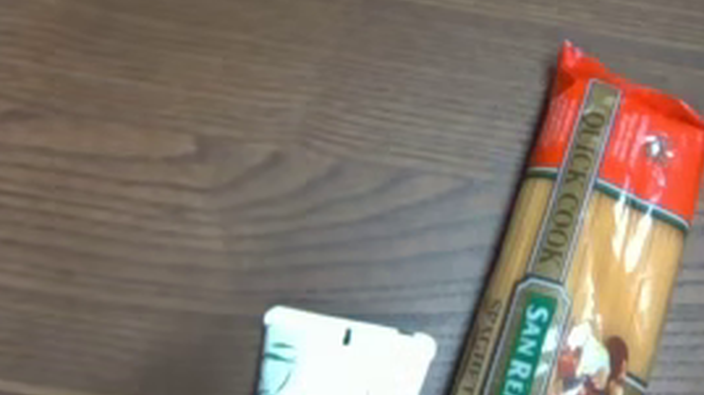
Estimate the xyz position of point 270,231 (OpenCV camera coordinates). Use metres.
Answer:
(-0.036, 0.016, 0.407)

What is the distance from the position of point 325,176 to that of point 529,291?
0.379ft

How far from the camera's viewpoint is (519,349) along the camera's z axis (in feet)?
1.16

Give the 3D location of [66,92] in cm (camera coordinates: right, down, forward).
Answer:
(-13.2, -4.9, 42.5)

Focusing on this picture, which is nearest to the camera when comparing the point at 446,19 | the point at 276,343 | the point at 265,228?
the point at 276,343

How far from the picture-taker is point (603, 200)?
0.37m

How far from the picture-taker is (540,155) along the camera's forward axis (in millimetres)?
391

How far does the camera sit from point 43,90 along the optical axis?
42.6cm

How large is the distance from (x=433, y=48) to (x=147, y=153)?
147mm

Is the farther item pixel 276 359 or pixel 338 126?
pixel 338 126

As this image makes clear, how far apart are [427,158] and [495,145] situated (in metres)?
0.04

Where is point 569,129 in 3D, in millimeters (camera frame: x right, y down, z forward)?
(102, -32, 388)

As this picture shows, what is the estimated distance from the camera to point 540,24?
0.44 meters

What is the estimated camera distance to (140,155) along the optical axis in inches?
16.43

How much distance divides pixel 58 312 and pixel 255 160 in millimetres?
109

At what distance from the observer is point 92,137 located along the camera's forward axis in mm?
420

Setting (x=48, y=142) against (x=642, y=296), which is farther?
(x=48, y=142)

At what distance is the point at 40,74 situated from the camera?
16.86 inches

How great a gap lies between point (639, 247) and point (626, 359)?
5.0 cm

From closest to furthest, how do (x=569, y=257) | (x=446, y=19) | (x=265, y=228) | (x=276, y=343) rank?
(x=569, y=257)
(x=276, y=343)
(x=265, y=228)
(x=446, y=19)

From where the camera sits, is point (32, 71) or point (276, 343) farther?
point (32, 71)

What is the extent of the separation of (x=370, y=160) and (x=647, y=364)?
16.1 cm

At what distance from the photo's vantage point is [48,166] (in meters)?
0.42
